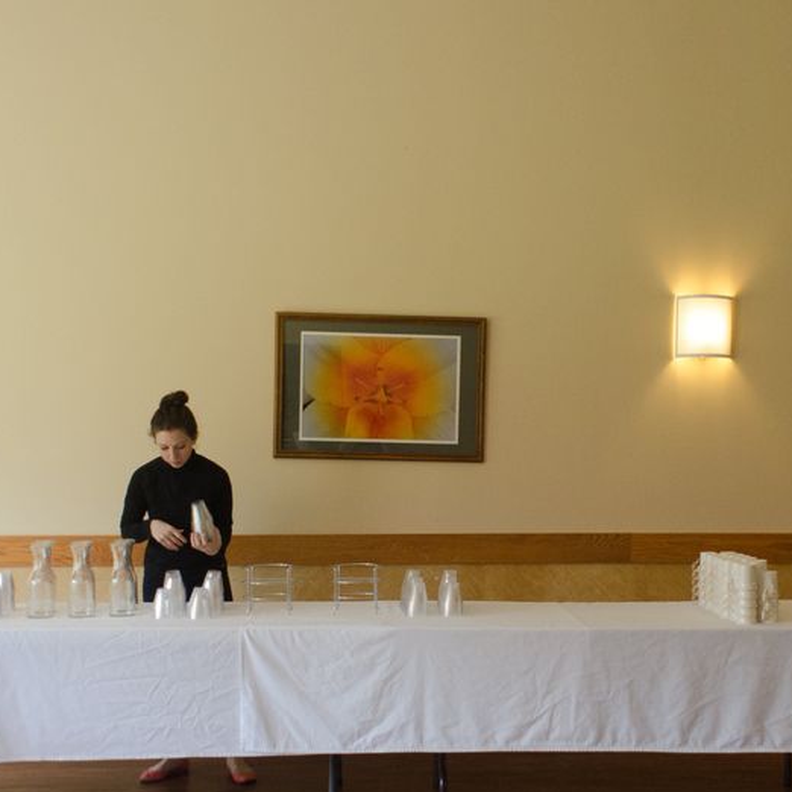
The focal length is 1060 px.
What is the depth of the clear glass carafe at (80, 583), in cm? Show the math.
Opposite edges: (82, 540), (82, 617)
True size ≈ 27.0 cm
Apparent size = 617 - 540 = 77 px
Depth = focal length * true size / apparent size = 1060 * 27.0 / 77 = 371.7 cm
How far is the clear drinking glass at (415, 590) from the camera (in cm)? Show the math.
Opposite edges: (414, 568), (414, 617)
True size ≈ 17.3 cm
Apparent size = 617 - 568 = 49 px
Depth = focal length * true size / apparent size = 1060 * 17.3 / 49 = 374.2 cm
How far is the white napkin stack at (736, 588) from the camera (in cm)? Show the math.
Opposite edges: (692, 589), (778, 589)
True size ≈ 30.3 cm
Apparent size = 778 - 692 = 86 px
Depth = focal length * true size / apparent size = 1060 * 30.3 / 86 = 373.5 cm
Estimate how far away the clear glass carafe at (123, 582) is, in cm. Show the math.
Opposite edges: (123, 539), (123, 615)
True size ≈ 27.1 cm
Apparent size = 615 - 539 = 76 px
Depth = focal length * true size / apparent size = 1060 * 27.1 / 76 = 378.0 cm
